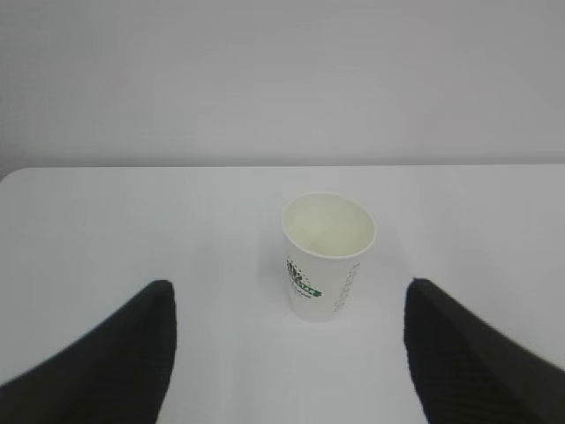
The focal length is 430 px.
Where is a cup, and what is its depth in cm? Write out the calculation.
Pixel: (330, 230)
Edge pixels: (325, 193), (339, 311)
Apparent size = √((339 - 325)² + (311 - 193)²) = 119 px
Actual size ≈ 12.1 cm
Depth = focal length × actual size / apparent size = 430 × 12.1 / 119 = 43.7 cm
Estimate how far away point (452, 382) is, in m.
0.09
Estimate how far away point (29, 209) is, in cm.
56.8
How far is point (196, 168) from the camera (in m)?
0.64
